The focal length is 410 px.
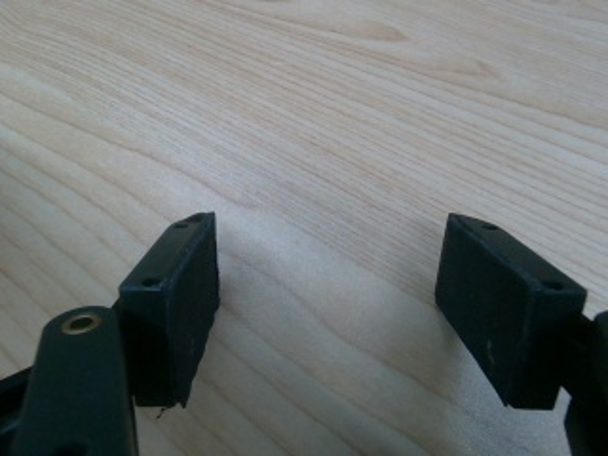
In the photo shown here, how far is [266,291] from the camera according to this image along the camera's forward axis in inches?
4.27

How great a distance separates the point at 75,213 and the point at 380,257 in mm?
89

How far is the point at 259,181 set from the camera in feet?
0.412

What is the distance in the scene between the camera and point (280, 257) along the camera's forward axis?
11.3 cm

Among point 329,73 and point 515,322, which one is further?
point 329,73

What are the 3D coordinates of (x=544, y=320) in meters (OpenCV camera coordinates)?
(0.038, 0.014, 0.066)

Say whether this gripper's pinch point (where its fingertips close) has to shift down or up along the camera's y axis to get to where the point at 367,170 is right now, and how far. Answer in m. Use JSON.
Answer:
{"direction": "up", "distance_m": 0.024}

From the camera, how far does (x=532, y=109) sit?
0.143 m

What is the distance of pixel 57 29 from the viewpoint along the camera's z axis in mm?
160

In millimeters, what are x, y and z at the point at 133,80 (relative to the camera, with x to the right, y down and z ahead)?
(-61, -53, 146)

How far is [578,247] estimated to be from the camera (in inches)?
4.61

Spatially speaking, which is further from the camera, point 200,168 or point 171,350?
point 200,168

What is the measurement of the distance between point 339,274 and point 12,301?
8.6 cm

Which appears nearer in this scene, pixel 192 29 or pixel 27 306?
pixel 27 306

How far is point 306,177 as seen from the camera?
127mm

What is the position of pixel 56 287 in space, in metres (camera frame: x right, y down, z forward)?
(-0.066, 0.016, 0.107)

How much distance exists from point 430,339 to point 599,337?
4.4 centimetres

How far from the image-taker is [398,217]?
0.120 meters

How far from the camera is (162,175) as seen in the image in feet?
0.413

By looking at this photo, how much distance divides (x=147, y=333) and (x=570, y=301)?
6.7 centimetres

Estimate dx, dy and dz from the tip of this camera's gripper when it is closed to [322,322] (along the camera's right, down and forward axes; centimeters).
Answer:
(0.0, 1.7, -0.8)

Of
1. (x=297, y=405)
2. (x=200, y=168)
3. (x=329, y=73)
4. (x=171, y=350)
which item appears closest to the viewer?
(x=171, y=350)

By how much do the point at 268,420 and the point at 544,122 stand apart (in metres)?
0.127

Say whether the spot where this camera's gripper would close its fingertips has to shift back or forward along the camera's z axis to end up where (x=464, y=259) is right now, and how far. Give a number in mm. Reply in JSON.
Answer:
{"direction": "back", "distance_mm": 29}

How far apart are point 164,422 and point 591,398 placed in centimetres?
8.2

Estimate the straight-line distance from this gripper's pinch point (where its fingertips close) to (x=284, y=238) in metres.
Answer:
0.011

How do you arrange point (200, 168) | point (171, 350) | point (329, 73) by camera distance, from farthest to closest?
1. point (329, 73)
2. point (200, 168)
3. point (171, 350)
